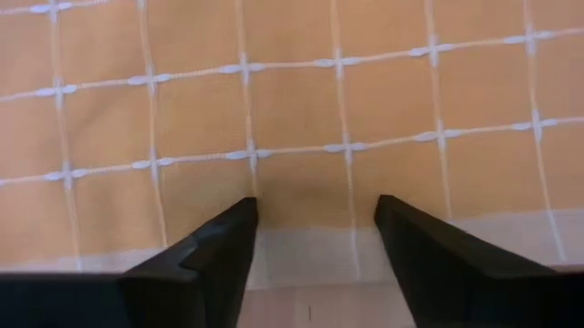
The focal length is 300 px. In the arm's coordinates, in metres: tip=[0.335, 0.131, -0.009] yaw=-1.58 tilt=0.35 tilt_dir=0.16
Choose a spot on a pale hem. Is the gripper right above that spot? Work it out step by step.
Pale hem: at (310, 246)
Where the gripper would land: (319, 214)
Error right in the image ≈ -0.003 m
Error up in the image ≈ -0.012 m
Image right, in the arm's axes = (cos(yaw), sin(yaw)) = (cos(-1.58), sin(-1.58)) = (-0.009, -1.000)
Image up, in the arm's axes = (-sin(yaw), cos(yaw)) = (1.000, -0.009)
Move = error right · image right + error up · image up = -0.003 · (-0.009, -1.000) + (-0.012) · (1.000, -0.009) = (-0.012, 0.003) m
Goal = tip + move = (0.335, 0.131) + (-0.012, 0.003) = (0.323, 0.134) m
Distance to move = √((-0.012)² + 0.003²) = 0.012 m
Lined up (within 0.02 m)? 0.012 < 0.02, so yes
